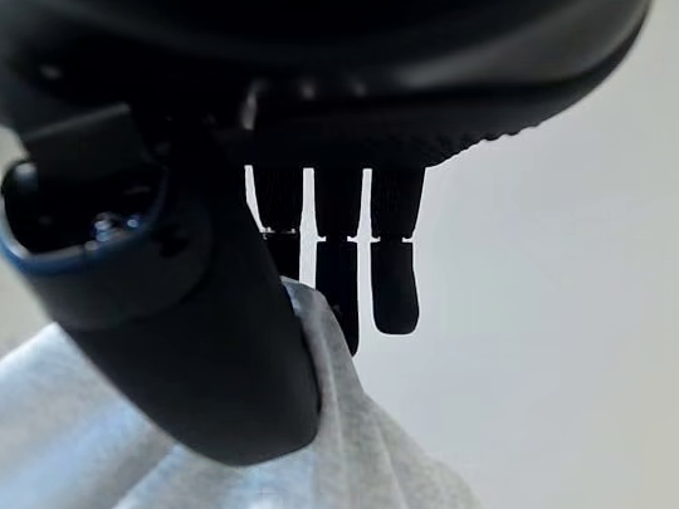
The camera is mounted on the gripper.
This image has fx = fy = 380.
Given the point at x=308, y=367 and the point at x=560, y=221, return the one farther from the camera. The point at x=560, y=221.
Given the point at x=120, y=473 and the point at x=499, y=348, return the one farther from the camera. The point at x=499, y=348.
Given the point at x=584, y=318 and the point at x=59, y=146, return the one farther from the camera. The point at x=584, y=318.
how far away is the point at x=499, y=348 from the point at x=560, y=221 Around 17.3 centimetres.
Could you tell me how far apart the point at x=120, y=473 and the point at x=308, y=367 really are? Around 5.7 centimetres.
Does the point at x=181, y=387 sit beyond the 2.9 centimetres mark from the camera? Yes.
